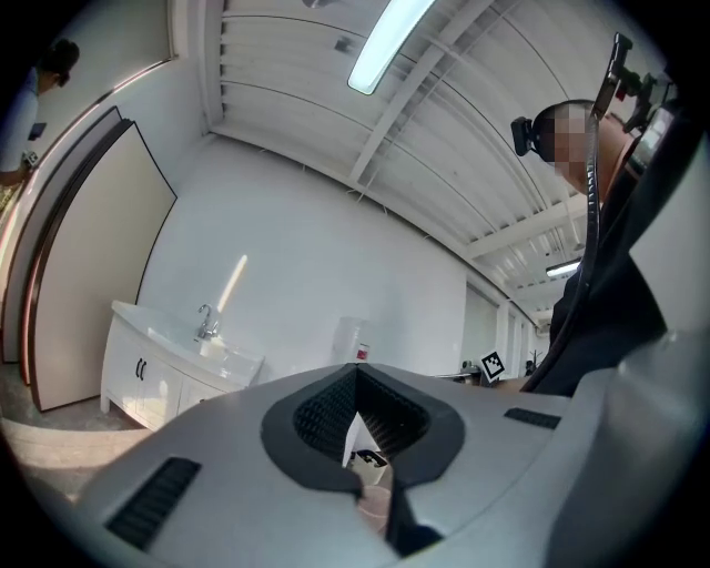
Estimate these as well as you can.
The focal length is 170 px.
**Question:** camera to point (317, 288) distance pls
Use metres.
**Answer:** 1.497

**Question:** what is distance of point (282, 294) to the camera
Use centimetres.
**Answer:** 136.6

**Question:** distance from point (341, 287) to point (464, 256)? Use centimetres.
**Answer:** 196.7

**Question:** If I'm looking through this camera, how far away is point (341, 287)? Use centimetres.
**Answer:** 158.4

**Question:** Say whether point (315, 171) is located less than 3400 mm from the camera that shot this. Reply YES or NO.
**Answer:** YES

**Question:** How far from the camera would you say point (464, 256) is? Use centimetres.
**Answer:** 227.7

